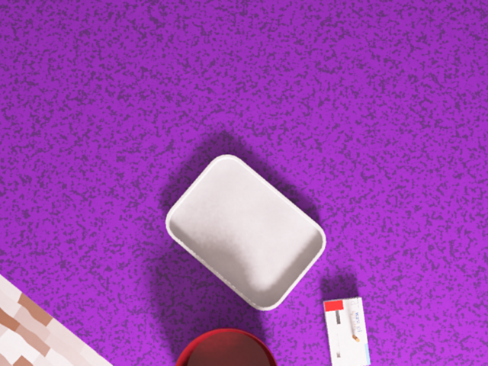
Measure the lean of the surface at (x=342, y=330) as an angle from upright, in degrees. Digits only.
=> 90
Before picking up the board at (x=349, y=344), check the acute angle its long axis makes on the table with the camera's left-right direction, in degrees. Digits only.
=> 83
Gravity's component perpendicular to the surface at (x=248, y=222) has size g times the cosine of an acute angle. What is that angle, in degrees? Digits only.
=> 0
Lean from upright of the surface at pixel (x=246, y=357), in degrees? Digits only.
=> 90
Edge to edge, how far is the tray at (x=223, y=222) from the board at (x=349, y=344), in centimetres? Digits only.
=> 4.6
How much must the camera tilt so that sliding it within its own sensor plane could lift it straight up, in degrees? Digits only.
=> 84
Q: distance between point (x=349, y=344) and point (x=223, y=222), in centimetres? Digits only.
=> 24.7
